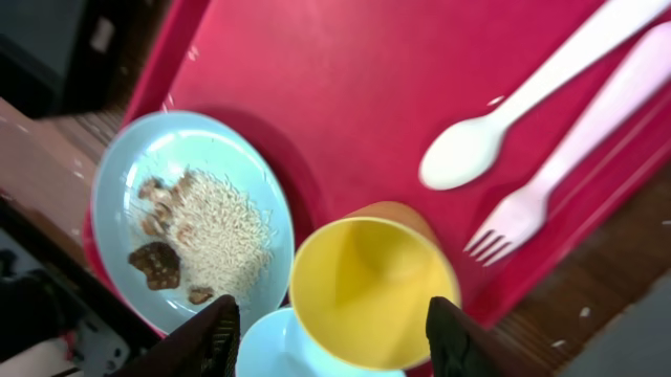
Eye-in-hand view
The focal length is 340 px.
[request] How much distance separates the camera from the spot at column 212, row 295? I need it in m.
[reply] 0.279 metres.
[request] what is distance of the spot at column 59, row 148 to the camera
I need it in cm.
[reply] 32.1 centimetres.
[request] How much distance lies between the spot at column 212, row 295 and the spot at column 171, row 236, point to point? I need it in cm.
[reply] 6.0 centimetres.
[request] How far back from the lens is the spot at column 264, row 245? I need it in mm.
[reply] 261 millimetres.
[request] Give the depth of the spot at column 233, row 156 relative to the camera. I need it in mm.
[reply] 252 millimetres.
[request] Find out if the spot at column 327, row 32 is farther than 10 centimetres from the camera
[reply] Yes.
